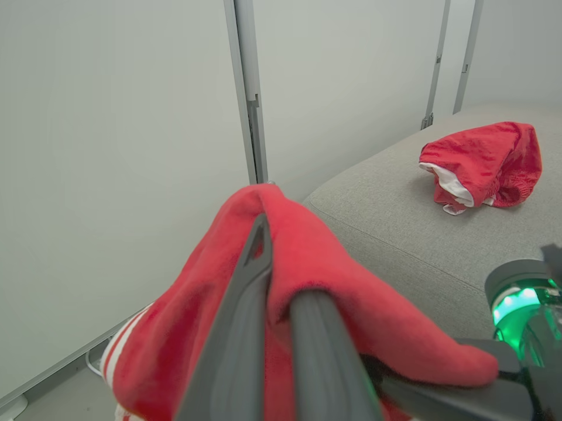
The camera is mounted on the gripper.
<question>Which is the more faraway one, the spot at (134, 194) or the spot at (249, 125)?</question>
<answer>spot at (249, 125)</answer>
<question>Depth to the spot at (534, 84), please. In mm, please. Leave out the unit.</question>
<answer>1050</answer>
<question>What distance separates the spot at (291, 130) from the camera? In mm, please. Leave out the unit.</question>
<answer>848</answer>
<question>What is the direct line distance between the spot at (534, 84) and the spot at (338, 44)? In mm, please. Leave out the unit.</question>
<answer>846</answer>
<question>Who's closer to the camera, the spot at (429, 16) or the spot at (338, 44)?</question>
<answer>spot at (338, 44)</answer>
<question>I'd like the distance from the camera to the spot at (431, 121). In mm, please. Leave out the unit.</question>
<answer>1484</answer>
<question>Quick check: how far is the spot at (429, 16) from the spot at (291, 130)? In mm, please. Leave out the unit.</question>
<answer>840</answer>
